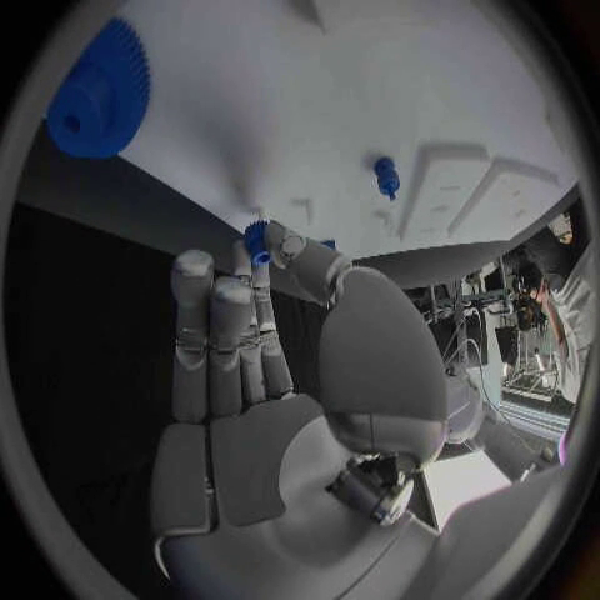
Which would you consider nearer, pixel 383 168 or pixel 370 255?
pixel 383 168

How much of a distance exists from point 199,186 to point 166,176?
0.94 inches

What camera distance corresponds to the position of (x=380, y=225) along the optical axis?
0.158 metres

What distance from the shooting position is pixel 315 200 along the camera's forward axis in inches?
4.94

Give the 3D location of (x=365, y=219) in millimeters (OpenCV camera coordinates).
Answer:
(69, -62, 150)

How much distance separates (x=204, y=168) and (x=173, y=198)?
0.046m

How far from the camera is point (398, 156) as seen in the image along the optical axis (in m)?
0.079

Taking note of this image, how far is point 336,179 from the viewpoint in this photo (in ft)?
0.340

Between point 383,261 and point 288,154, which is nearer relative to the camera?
point 288,154

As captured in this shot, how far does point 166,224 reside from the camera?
13.4cm

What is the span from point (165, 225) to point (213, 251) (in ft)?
0.253

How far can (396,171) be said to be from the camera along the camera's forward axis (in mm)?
92

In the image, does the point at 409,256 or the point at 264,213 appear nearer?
the point at 264,213

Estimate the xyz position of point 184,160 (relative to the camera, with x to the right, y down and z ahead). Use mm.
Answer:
(-66, -66, 74)

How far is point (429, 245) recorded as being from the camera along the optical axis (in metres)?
0.193

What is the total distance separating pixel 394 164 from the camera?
86 millimetres

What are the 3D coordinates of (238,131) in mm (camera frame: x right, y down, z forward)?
(-29, -68, 67)

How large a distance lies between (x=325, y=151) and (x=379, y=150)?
0.033 meters

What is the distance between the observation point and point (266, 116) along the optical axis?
0.062 metres

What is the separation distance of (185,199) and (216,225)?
45 millimetres

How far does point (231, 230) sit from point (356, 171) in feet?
0.423

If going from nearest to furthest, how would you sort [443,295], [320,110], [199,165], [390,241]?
[320,110], [199,165], [390,241], [443,295]

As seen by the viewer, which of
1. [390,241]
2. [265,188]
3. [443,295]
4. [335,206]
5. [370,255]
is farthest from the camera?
[443,295]
